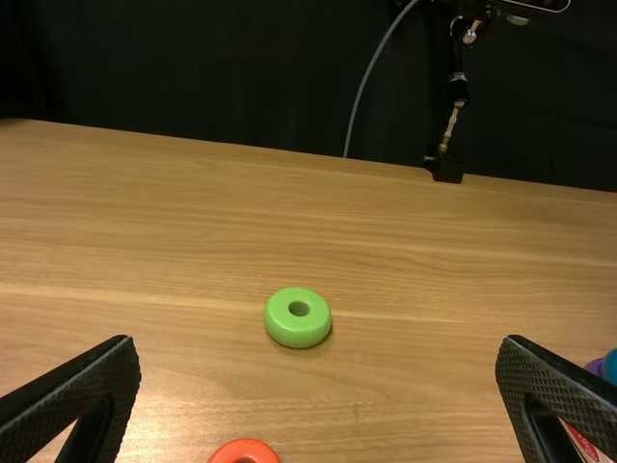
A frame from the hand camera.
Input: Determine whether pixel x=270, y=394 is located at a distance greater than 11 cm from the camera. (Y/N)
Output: Y.
